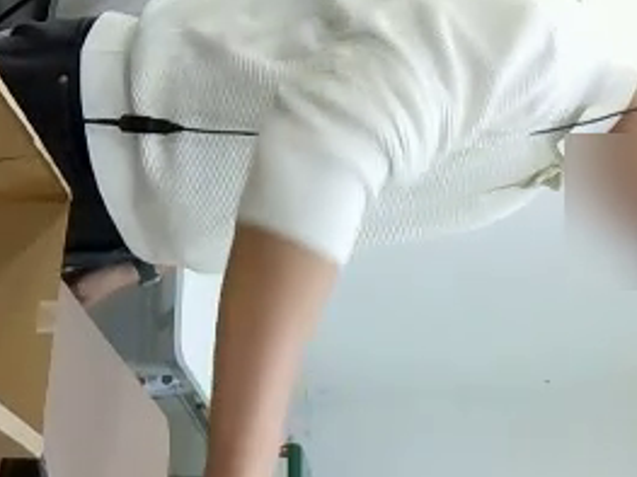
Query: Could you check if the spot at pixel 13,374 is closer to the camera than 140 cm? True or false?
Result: True.
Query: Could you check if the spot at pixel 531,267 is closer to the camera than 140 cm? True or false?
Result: False.
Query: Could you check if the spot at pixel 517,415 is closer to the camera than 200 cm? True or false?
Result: False.
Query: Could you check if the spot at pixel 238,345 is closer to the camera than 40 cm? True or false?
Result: False.
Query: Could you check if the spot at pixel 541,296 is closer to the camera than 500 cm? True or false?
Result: True.
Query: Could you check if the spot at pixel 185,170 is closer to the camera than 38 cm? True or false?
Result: False.
